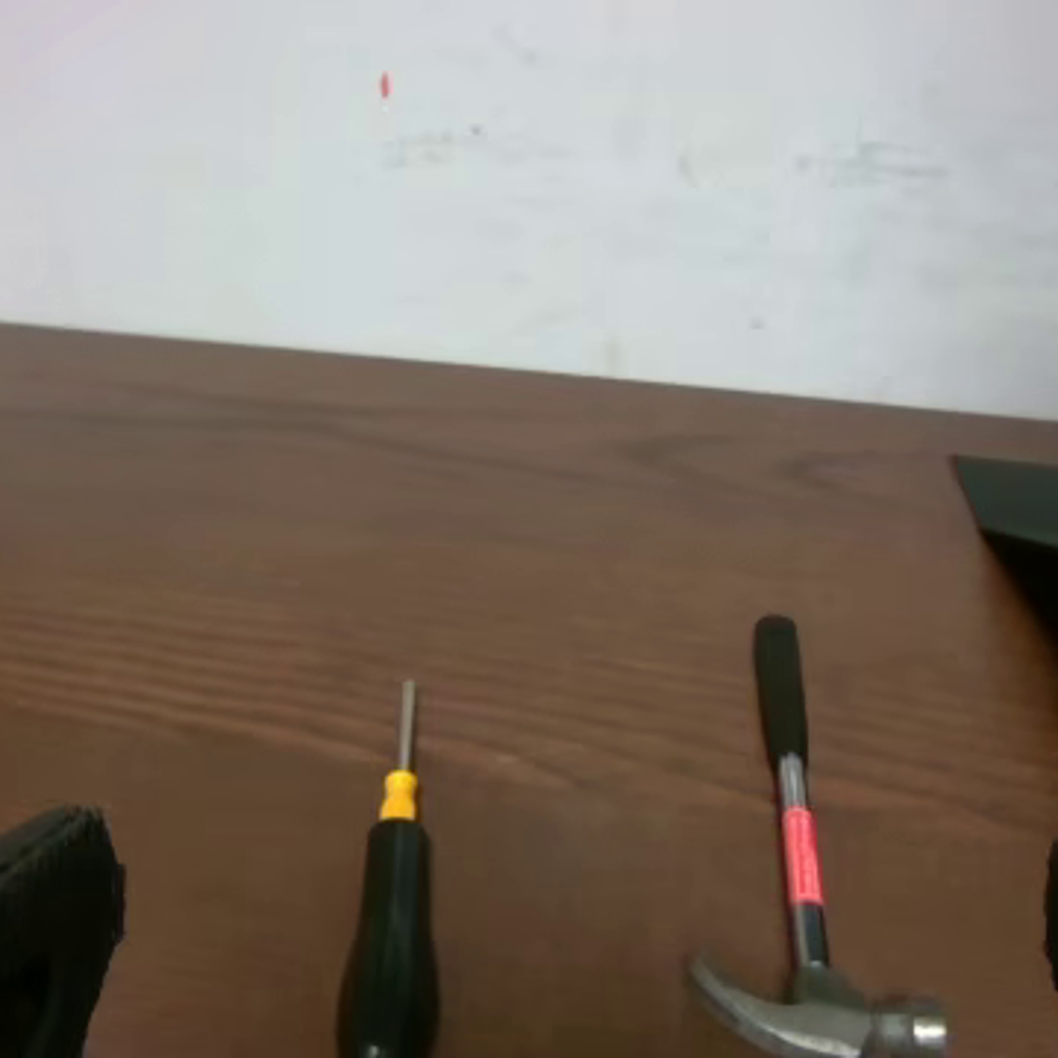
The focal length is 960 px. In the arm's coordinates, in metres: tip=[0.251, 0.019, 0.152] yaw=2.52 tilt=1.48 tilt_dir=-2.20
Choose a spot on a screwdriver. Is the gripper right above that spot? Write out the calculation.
Screwdriver: pixel (389, 988)
Going straight down, the gripper lands: below the image
Error right in the image ≈ -0.042 m
Error up in the image ≈ 0.082 m
Image right, in the arm's axes = (cos(yaw), sin(yaw)) = (cos(2.52), sin(2.52)) = (-0.813, 0.582)
Image up, in the arm's axes = (-sin(yaw), cos(yaw)) = (-0.582, -0.813)
Move = error right * image right + error up * image up = -0.042 * (-0.813, 0.582) + 0.082 * (-0.582, -0.813) = (-0.014, -0.091) m
New position = tip + move = (0.251, 0.019) + (-0.014, -0.091) = (0.237, -0.072) m
Length of the move = sqrt((-0.014)^2 + (-0.091)^2) = 0.092 m
Lined up (within 0.02 m)? 0.092 >= 0.02, so no
